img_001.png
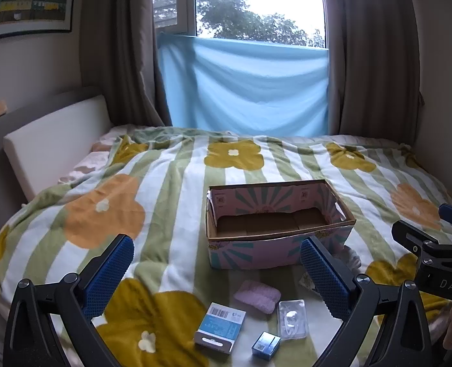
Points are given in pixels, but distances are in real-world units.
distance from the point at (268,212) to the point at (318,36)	110.3 centimetres
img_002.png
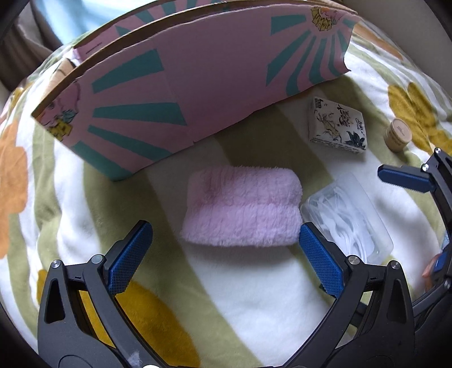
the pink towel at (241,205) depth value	10.3 centimetres
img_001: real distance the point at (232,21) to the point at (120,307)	135.8 centimetres
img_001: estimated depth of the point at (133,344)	23.8 centimetres
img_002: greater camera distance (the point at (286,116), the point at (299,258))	the point at (286,116)
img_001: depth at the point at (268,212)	48.7 centimetres
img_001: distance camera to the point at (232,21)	87.9 centimetres
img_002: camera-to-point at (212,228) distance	10.0 centimetres
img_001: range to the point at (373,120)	88.8 centimetres
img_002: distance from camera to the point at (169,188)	13.8 centimetres
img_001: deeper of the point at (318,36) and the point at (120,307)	the point at (318,36)
